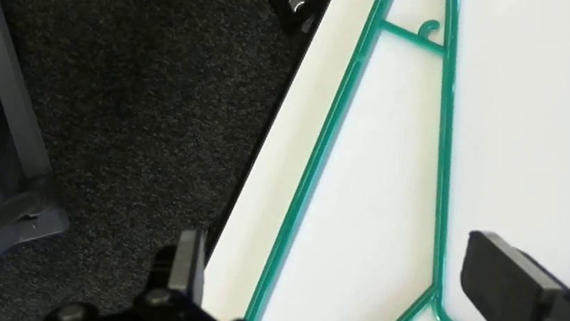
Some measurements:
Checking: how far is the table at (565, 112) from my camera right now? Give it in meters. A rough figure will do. Around 0.36 meters.
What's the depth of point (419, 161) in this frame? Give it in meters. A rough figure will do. Around 0.35 meters.
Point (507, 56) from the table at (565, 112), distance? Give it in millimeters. Around 56 millimeters.
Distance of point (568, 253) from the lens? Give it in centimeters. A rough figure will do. Around 37 centimeters.
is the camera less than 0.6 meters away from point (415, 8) Yes.
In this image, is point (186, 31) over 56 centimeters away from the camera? Yes.
